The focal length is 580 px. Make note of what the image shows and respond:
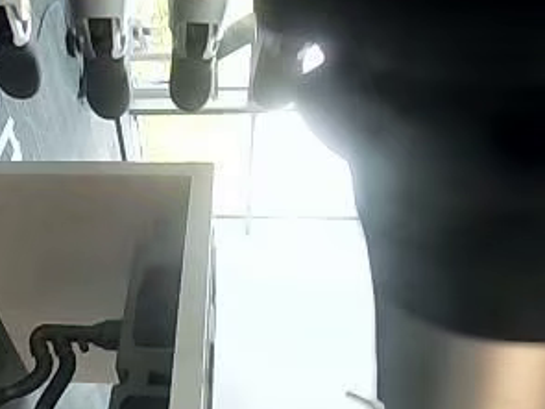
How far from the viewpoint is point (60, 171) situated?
4.322 ft

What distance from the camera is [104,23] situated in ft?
0.47

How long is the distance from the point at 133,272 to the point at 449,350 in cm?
121.5

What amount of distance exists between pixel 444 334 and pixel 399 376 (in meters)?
0.02

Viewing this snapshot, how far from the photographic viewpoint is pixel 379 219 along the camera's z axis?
8.6cm

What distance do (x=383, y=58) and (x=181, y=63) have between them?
13.3cm

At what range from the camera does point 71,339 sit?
127.6cm

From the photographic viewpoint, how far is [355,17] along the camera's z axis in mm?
73

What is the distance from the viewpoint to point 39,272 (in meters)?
1.55

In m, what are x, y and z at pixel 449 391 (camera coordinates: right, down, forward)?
(0.028, 0.030, 0.095)

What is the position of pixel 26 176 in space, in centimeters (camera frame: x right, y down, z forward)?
(-58.5, -6.7, 131.2)

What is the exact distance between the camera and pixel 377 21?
0.07 m

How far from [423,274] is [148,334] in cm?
111.8

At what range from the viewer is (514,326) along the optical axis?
0.08 meters

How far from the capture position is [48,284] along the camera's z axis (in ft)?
5.20

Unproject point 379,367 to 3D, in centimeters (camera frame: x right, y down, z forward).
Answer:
(1.9, 3.0, 11.0)
